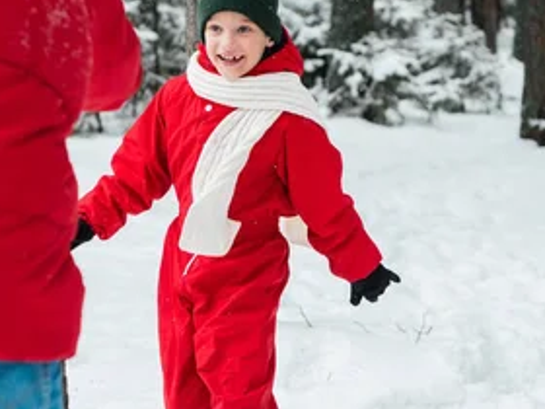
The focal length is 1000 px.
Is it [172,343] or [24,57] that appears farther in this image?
[172,343]

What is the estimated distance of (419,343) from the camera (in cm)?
511

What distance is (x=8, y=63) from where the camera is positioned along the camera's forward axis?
5.08 feet

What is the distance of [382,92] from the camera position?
13.5 metres

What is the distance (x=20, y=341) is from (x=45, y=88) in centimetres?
41

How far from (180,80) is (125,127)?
9398 mm

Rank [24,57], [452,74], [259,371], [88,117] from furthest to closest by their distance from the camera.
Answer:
[452,74], [88,117], [259,371], [24,57]

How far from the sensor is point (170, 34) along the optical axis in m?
13.4

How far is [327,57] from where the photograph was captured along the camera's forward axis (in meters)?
14.0

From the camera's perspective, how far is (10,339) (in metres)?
1.57

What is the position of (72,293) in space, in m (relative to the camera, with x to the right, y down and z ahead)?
(-0.34, 0.15, 1.70)

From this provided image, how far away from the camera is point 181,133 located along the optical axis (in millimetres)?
3162

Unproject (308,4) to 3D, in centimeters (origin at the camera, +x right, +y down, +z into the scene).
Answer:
(52, -289, 1463)

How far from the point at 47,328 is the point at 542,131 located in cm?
1268

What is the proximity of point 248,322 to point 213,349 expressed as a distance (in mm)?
134

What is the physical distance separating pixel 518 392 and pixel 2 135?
11.5 feet

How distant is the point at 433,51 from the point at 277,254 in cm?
1322

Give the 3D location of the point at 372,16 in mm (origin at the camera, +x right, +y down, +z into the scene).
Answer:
(1357, -2548, 13711)

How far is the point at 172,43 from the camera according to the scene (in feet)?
43.9

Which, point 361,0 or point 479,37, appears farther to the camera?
point 479,37

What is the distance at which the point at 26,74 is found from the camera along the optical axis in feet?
5.17

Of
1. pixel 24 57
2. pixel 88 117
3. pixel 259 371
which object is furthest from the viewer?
pixel 88 117

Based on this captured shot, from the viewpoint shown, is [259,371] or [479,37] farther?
[479,37]
